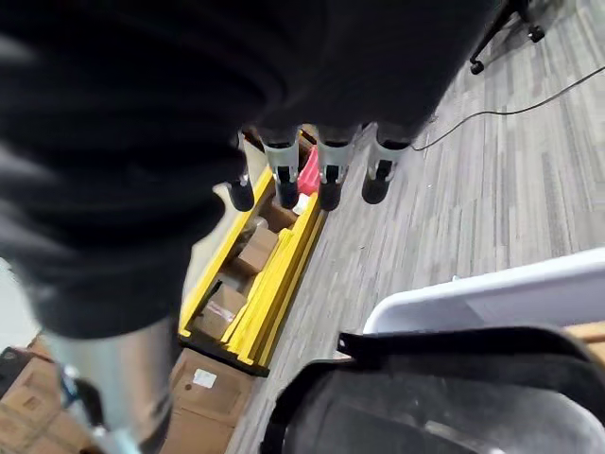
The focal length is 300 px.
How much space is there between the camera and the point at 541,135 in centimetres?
92.7

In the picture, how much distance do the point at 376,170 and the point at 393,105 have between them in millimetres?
85

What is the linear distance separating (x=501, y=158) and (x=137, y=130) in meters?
1.19

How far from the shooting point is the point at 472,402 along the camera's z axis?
18.9 centimetres

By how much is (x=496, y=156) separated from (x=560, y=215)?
0.27 m

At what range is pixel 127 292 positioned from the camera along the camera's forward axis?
62mm

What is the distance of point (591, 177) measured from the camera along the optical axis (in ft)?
2.61

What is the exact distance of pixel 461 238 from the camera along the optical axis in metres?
0.94

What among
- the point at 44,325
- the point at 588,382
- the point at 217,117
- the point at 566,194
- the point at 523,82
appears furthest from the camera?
the point at 523,82

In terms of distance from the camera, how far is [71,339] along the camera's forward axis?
0.247 ft

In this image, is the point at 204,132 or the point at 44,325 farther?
the point at 44,325

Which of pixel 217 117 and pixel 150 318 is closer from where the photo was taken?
pixel 217 117

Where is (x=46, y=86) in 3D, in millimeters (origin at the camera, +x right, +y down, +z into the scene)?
(-30, -19, 37)

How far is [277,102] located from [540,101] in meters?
1.31

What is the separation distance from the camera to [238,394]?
4.780 ft

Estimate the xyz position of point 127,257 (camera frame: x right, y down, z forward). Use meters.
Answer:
(-0.029, 0.003, 0.054)

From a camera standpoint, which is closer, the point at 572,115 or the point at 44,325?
the point at 44,325

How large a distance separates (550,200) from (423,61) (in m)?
1.05

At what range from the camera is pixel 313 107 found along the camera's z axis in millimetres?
76

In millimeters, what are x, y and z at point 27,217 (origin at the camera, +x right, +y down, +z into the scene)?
(-39, -4, 46)

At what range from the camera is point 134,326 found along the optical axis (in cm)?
8.0

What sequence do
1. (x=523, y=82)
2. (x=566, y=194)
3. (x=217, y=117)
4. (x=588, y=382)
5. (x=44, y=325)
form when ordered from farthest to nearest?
(x=523, y=82)
(x=566, y=194)
(x=588, y=382)
(x=44, y=325)
(x=217, y=117)

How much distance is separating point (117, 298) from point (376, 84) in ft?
0.24
